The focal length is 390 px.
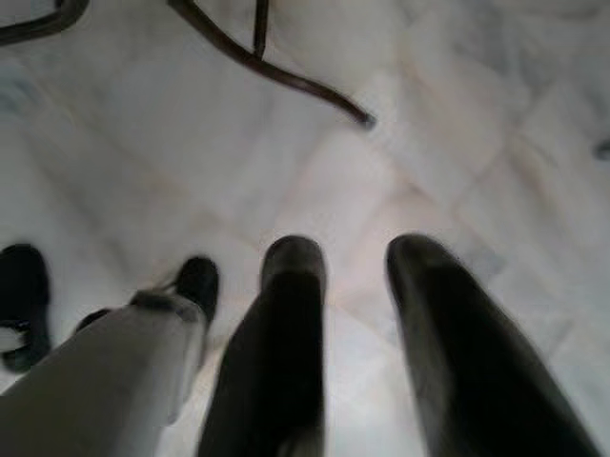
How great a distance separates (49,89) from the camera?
0.598m

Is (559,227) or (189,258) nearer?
(189,258)

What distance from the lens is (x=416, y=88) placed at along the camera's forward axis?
2.247 feet

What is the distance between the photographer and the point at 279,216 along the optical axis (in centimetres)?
65.0

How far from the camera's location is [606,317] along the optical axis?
0.781m

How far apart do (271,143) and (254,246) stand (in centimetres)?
17.5

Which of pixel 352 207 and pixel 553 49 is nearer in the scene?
pixel 352 207

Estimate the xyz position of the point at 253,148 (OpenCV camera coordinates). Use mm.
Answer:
(-88, -131, 643)

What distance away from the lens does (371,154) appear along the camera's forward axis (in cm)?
66.7

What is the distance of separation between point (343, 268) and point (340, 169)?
16.9cm

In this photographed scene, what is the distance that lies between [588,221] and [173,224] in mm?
818

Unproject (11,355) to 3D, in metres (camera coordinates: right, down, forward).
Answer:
(-0.445, 0.196, 0.581)

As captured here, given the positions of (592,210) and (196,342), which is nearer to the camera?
(196,342)

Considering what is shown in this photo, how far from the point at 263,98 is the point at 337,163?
16.6cm

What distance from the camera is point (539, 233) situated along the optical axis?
0.755 metres

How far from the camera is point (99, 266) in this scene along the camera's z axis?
61.4 centimetres

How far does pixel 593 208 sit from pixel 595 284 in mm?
156

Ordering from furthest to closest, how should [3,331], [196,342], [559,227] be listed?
[559,227] > [3,331] > [196,342]

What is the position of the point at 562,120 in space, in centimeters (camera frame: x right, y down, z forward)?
(54.7, -22.6, 81.3)

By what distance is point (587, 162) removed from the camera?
809 mm

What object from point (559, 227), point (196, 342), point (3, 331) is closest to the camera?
point (196, 342)

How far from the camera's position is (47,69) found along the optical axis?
1.956 ft

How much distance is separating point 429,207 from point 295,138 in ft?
0.868
